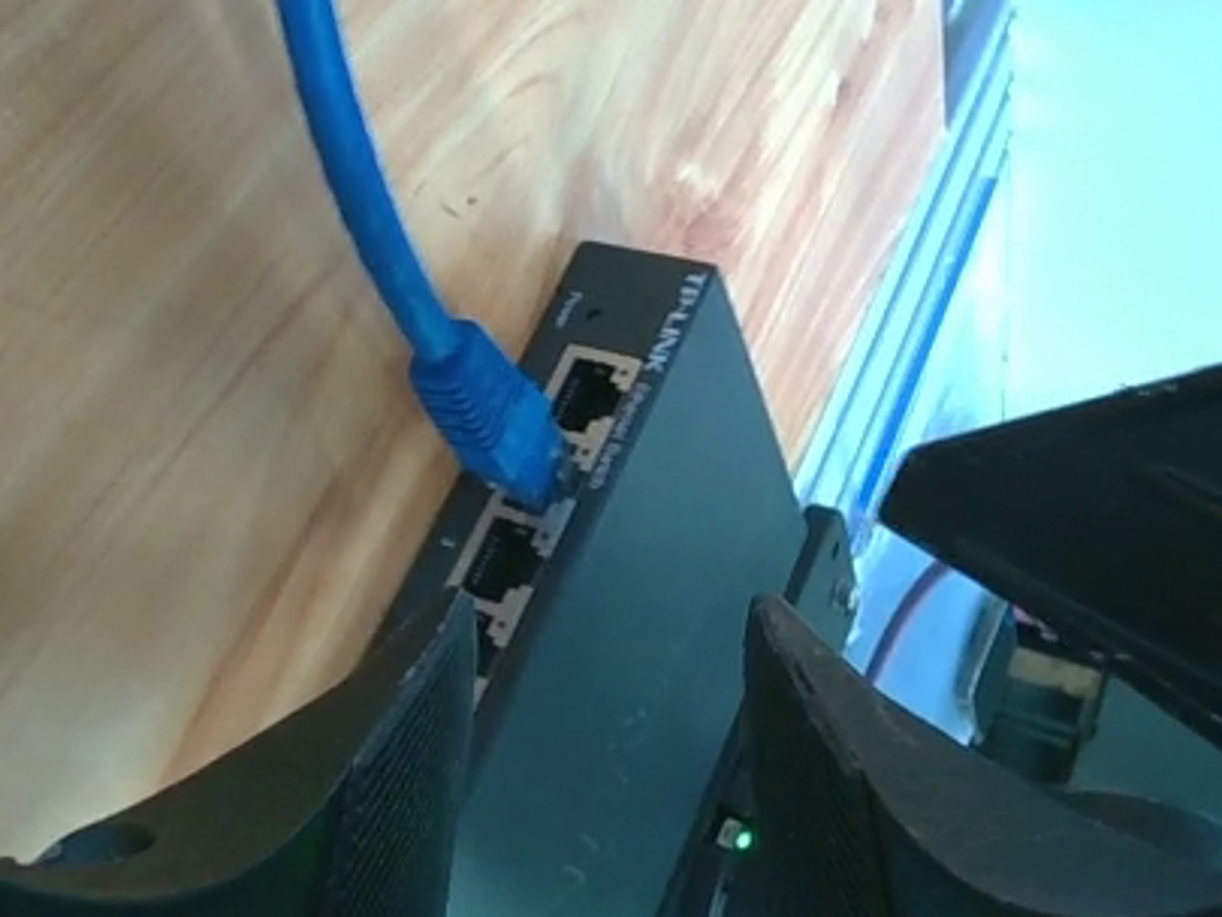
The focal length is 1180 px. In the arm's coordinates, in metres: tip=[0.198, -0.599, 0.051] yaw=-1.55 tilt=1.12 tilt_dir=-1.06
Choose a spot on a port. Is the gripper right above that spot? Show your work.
Port: pixel (505, 565)
Spot straight below the gripper: (362, 543)
Offset right in the picture ≈ 0.013 m
Offset up in the picture ≈ -0.006 m
Picture right, in the arm's axes = (cos(yaw), sin(yaw)) = (cos(-1.55), sin(-1.55)) = (0.021, -1.000)
Picture up, in the arm's axes = (-sin(yaw), cos(yaw)) = (1.000, 0.021)
Move = offset right × picture right + offset up × picture up = 0.013 × (0.021, -1.000) + (-0.006) × (1.000, 0.021) = (-0.006, -0.013) m
Goal = tip + move = (0.198, -0.599) + (-0.006, -0.013) = (0.192, -0.612) m
Distance to move = √((-0.006)² + (-0.013)²) = 0.014 m
Lined up (within 0.02 m)? 0.014 < 0.02, so yes
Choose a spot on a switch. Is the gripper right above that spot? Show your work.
Switch: pixel (641, 749)
Spot straight below the gripper: (362, 543)
Offset right in the picture ≈ 0.042 m
Offset up in the picture ≈ -0.057 m
Picture right, in the arm's axes = (cos(yaw), sin(yaw)) = (cos(-1.55), sin(-1.55)) = (0.021, -1.000)
Picture up, in the arm's axes = (-sin(yaw), cos(yaw)) = (1.000, 0.021)
Move = offset right × picture right + offset up × picture up = 0.042 × (0.021, -1.000) + (-0.057) × (1.000, 0.021) = (-0.056, -0.043) m
Goal = tip + move = (0.198, -0.599) + (-0.056, -0.043) = (0.142, -0.642) m
Distance to move = √((-0.056)² + (-0.043)²) = 0.071 m
Lined up (within 0.02 m)? 0.071 ≥ 0.02, so no
